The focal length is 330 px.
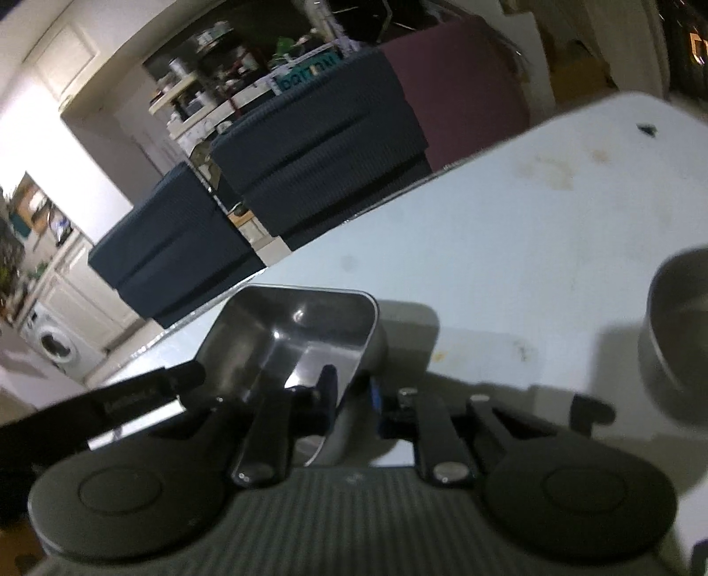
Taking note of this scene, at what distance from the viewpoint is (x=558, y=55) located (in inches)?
59.83

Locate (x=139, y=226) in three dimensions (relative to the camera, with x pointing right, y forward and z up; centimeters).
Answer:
(-47.3, 60.1, 17.0)

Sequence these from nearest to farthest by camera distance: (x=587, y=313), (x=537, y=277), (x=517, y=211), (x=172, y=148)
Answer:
(x=587, y=313) → (x=537, y=277) → (x=517, y=211) → (x=172, y=148)

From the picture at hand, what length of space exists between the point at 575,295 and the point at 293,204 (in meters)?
0.572

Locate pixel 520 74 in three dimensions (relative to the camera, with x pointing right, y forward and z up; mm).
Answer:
(1003, 1451, 1385)

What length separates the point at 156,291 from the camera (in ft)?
2.377

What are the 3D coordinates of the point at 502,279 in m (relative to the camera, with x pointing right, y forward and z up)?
(0.105, 0.220, 0.017)

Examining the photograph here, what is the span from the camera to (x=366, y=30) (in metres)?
1.182

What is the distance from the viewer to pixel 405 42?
1.136 metres

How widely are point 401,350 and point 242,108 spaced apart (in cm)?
175.9

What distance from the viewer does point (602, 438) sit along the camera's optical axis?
129mm

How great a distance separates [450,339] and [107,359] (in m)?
3.125

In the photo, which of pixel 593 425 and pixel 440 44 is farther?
pixel 440 44

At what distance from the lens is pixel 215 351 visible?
0.217 metres

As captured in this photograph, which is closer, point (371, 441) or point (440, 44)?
point (371, 441)

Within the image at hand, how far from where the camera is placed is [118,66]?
3.788 feet

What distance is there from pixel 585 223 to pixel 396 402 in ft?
0.735

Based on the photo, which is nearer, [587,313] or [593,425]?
[593,425]

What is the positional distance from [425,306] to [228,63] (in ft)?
6.149

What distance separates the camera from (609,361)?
0.150 meters

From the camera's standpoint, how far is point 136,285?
2.300 ft

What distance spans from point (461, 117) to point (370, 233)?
1506 millimetres

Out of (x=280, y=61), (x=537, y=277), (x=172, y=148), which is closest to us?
(x=537, y=277)
